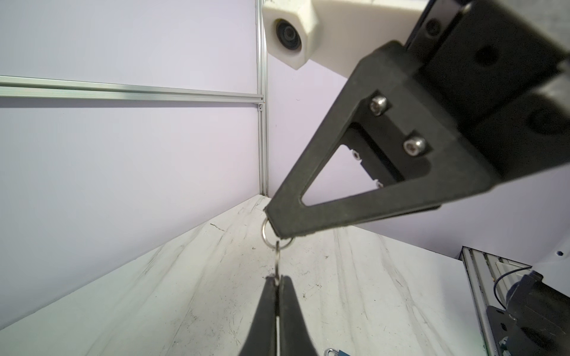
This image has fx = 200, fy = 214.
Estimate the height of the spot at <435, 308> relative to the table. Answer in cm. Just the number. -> 0.0
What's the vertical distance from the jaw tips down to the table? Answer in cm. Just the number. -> 28.3
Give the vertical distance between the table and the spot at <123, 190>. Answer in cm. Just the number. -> 16.9
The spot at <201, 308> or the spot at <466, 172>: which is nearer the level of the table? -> spot at <201, 308>
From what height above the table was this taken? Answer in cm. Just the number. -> 36.1
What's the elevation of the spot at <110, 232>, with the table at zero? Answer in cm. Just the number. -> 8.1
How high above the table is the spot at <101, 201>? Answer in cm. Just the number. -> 15.8
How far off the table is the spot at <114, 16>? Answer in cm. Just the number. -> 51.9
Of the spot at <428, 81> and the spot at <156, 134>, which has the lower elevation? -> spot at <156, 134>
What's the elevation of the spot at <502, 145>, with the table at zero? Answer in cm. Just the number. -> 35.0
